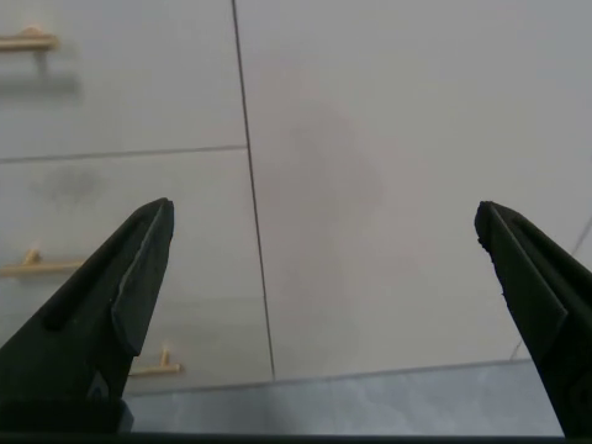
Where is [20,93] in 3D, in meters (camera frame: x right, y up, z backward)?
(-0.216, 0.101, -0.317)

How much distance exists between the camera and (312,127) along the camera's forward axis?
1.194ft

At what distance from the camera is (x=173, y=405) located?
0.729m

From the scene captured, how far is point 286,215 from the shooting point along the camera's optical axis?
43.6cm

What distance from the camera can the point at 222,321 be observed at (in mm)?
563

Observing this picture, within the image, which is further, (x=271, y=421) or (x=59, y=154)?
(x=271, y=421)

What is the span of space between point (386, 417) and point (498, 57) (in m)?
0.595

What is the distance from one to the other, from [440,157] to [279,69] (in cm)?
18.6

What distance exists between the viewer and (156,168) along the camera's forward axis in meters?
0.378

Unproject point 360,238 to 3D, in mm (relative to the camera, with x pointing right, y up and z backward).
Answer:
(76, -19, -475)

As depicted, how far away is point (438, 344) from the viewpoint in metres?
0.684

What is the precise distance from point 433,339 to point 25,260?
59.0cm

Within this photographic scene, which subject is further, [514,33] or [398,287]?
[398,287]

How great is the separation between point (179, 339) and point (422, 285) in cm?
35.3

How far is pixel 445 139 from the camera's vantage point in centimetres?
38.9

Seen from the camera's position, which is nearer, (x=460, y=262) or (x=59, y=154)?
(x=59, y=154)

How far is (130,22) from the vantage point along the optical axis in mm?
289

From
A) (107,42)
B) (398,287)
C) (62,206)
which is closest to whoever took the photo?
(107,42)

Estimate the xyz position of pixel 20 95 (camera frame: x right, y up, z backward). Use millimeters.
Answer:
(-217, 100, -319)

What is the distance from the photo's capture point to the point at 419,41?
318mm

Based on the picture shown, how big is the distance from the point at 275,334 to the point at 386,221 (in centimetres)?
25.7

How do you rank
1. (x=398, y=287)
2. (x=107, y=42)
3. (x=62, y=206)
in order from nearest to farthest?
(x=107, y=42), (x=62, y=206), (x=398, y=287)

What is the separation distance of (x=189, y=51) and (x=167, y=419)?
0.641 meters
